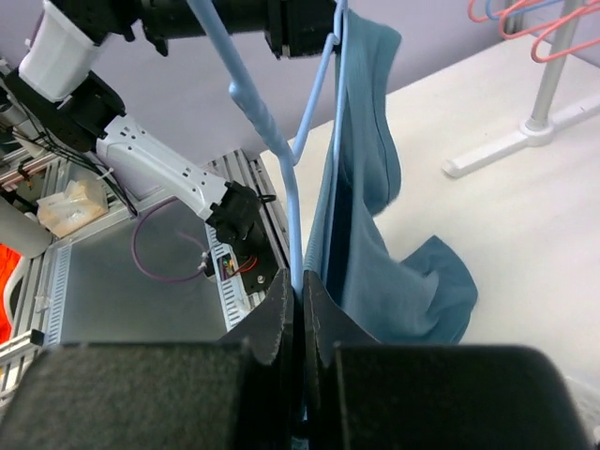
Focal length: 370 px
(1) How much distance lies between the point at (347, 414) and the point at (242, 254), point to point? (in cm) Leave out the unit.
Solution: 65.7
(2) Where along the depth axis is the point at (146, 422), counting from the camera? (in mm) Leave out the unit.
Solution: 30
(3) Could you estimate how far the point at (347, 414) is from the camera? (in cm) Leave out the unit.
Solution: 3.2
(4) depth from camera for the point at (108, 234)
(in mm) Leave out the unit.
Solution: 859
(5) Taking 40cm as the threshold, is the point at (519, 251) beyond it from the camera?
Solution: Yes
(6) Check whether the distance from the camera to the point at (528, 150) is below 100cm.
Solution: Yes
